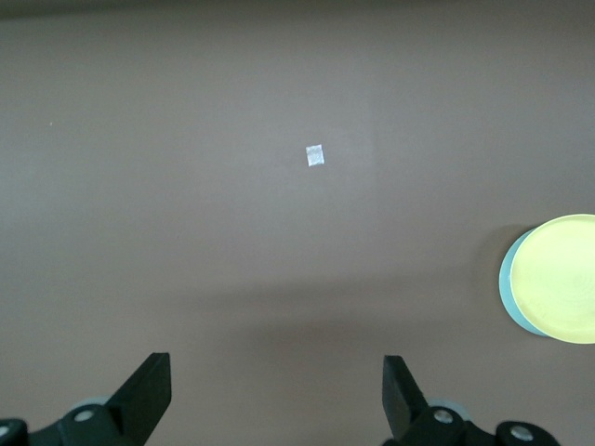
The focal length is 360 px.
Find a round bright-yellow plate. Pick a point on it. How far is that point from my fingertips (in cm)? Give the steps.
Where the fingertips would meet: at (277, 363), depth: about 16.4 cm
Round bright-yellow plate: at (552, 271), depth: about 54.6 cm
Forward = object depth - fingertip depth = 54.6 - 16.4 = 38.2 cm
Right of the fingertips: about 39.6 cm
Down from the fingertips: about 0.6 cm
Total distance = sqrt(forward^2 + right^2 + down^2) = sqrt(38.2^2 + 39.6^2 + 0.6^2) = 55.0 cm
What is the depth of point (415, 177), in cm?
55.3
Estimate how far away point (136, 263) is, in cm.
57.2
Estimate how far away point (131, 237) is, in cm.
56.9
